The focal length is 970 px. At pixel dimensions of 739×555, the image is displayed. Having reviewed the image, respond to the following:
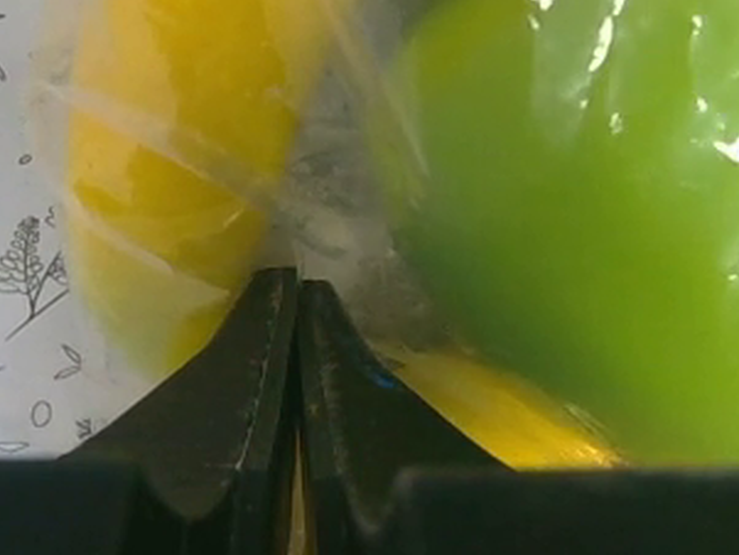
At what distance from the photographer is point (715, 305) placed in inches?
4.78

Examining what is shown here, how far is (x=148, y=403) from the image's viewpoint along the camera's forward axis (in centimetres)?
9.2

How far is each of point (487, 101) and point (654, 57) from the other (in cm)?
2.1

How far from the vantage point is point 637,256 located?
12.1cm

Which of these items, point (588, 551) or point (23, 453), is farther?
point (23, 453)

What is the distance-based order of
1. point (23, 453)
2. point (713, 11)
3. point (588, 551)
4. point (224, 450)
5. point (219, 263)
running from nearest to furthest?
point (588, 551) < point (224, 450) < point (713, 11) < point (219, 263) < point (23, 453)

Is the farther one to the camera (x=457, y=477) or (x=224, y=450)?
(x=224, y=450)

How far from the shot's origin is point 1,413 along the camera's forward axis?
196mm

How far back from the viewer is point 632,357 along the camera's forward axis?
0.127 metres

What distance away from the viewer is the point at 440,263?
0.136 metres

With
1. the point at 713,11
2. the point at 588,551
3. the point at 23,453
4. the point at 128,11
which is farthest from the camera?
the point at 23,453

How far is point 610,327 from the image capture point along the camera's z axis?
126 millimetres

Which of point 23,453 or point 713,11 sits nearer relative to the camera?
point 713,11

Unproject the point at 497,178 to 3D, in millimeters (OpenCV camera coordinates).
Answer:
(16, -13, 125)

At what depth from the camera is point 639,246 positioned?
12.0 centimetres

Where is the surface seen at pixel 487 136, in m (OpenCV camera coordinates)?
(0.015, -0.018, 0.123)

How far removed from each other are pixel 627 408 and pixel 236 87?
69mm

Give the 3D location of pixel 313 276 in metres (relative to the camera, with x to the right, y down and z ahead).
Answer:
(-0.009, 0.000, 0.155)

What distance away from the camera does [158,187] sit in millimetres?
143

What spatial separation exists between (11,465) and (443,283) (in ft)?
0.354

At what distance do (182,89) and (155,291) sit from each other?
0.035 metres

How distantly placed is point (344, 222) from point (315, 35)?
30 mm
